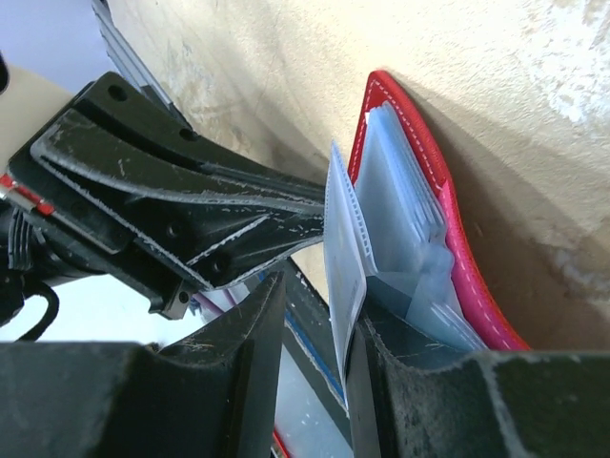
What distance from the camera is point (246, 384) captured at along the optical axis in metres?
0.067

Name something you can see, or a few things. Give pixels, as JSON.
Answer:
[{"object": "clear pocket", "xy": [343, 248]}]

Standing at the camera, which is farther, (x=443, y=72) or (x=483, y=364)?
(x=443, y=72)

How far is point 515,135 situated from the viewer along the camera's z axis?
0.097 meters

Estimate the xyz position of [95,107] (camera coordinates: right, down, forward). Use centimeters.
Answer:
(-8.6, -5.0, 14.7)

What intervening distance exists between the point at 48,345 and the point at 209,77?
0.264 meters

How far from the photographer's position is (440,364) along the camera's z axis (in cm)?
6.7

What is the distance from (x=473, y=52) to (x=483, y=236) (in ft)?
0.177

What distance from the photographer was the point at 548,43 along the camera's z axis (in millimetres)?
83

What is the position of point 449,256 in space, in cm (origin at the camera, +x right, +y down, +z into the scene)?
(3.7, 0.6, 10.0)

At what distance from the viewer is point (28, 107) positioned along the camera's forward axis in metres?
0.144

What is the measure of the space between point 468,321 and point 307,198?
0.274 ft

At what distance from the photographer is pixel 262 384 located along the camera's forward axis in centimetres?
8.7

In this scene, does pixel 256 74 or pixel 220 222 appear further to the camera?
pixel 256 74

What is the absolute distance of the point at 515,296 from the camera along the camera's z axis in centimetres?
11.7

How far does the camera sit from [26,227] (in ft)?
0.614

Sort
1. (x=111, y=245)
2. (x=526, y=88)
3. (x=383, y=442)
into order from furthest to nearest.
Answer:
1. (x=111, y=245)
2. (x=526, y=88)
3. (x=383, y=442)

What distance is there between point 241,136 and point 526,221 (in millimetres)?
195
